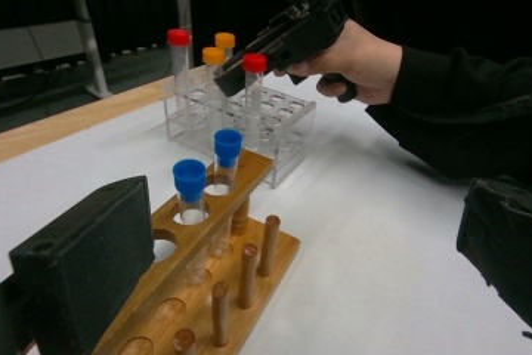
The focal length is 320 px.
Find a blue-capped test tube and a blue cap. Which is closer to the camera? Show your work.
Blue-capped test tube: pixel (188, 169), depth: about 16.4 cm
Blue cap: pixel (228, 136), depth: about 19.2 cm
Depths: 16.4 < 19.2
Closer: blue-capped test tube
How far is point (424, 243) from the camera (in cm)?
30.3
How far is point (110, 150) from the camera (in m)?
0.368
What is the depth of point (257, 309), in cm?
21.9
